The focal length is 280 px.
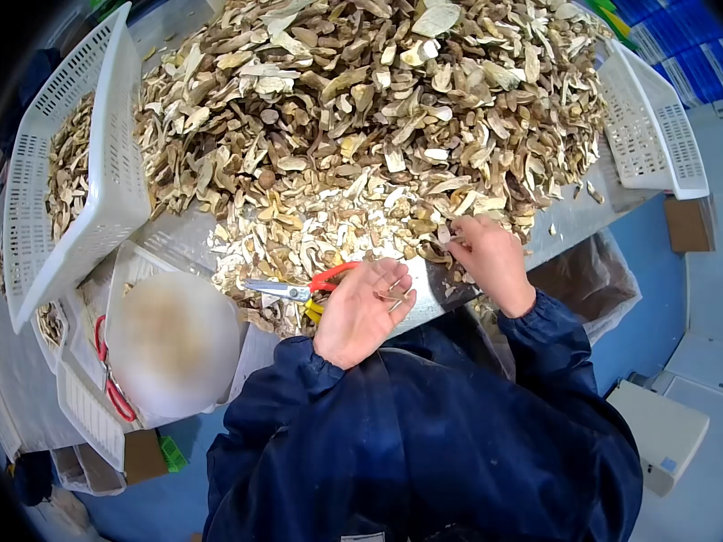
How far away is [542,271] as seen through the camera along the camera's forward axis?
893mm

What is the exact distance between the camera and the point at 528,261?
0.423 m

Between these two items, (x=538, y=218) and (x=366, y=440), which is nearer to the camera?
(x=366, y=440)

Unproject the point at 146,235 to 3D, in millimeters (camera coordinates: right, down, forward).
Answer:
(-373, -67, 370)

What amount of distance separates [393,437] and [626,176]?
2.598ft

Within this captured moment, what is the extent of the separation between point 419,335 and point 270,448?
292mm

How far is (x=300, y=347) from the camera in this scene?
0.287 meters

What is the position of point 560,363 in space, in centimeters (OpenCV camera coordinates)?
(26.4, 12.2, 28.7)

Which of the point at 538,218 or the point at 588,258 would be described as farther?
the point at 588,258

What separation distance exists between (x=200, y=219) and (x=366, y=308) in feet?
0.960

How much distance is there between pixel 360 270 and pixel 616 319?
2.151ft

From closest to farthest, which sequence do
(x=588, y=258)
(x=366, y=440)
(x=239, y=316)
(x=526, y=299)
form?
(x=366, y=440) < (x=526, y=299) < (x=239, y=316) < (x=588, y=258)

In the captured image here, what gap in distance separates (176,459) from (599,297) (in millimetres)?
2152

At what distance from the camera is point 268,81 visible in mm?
246

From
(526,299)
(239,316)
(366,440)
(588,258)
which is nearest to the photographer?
(366,440)

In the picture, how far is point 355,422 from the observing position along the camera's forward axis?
0.703 feet

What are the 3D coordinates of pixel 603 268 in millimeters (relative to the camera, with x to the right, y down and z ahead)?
(708, -22, 591)

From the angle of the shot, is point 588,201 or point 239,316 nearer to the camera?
point 239,316

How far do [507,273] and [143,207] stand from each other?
0.554m

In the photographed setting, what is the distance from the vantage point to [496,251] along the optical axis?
0.946 feet

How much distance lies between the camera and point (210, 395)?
1.215 feet

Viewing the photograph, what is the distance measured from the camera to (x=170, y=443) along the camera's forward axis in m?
1.116

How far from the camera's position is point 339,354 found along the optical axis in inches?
11.32
